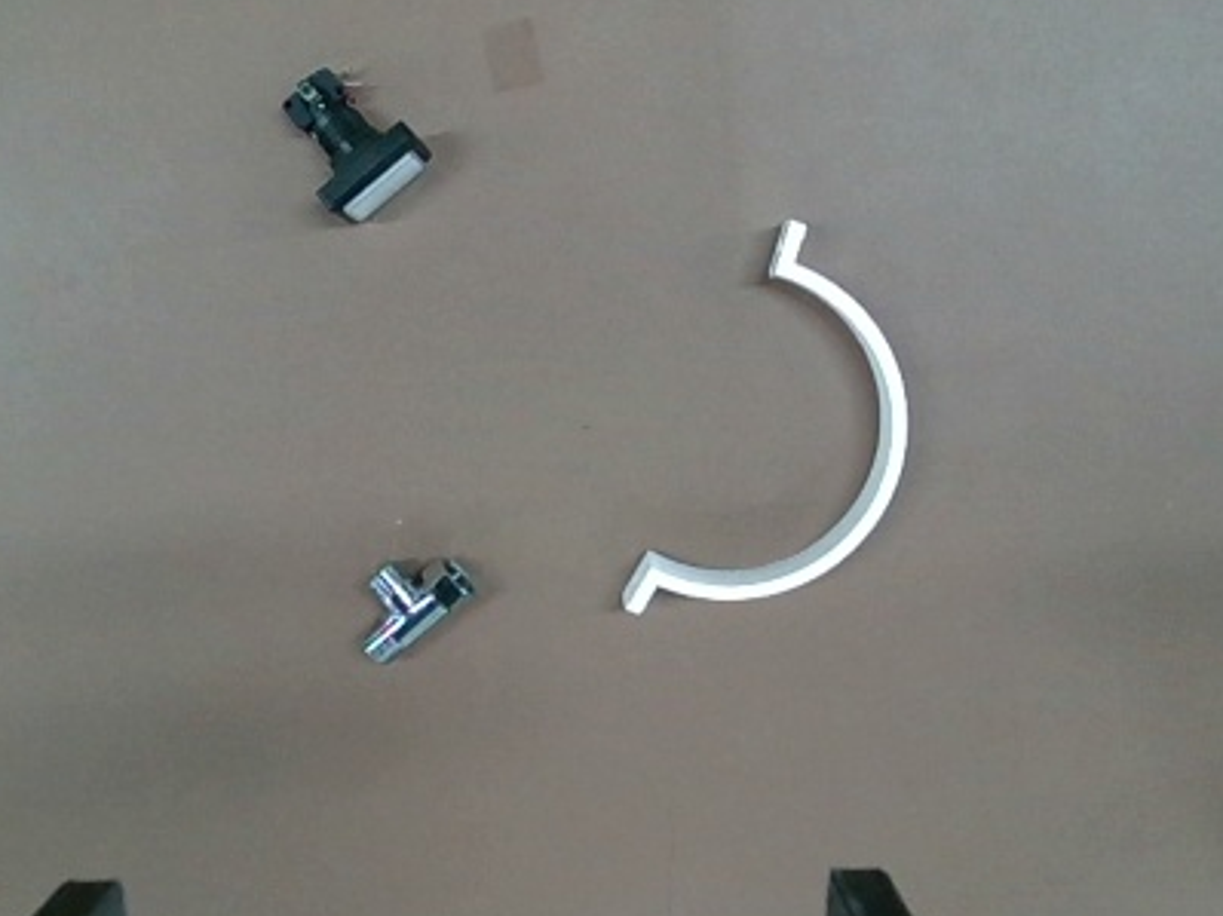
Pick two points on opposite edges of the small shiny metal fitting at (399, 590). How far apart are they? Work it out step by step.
Real size ≈ 3.8 cm
Endpoints: (380, 566), (430, 629)
Size in pixels = sqrt((430 - 380)^2 + (629 - 566)^2) = 80 px
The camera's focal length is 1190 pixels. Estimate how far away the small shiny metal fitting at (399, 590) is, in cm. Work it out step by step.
Depth = focal length * real size / size in pixels = 1190 * 3.8 / 80 = 56.5 cm
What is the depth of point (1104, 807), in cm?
58.3
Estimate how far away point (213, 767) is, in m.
0.59
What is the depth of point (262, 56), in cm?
54.5
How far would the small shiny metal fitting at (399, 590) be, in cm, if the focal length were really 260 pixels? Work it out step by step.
Depth = focal length * real size / size in pixels = 260 * 3.8 / 80 = 12.3 cm
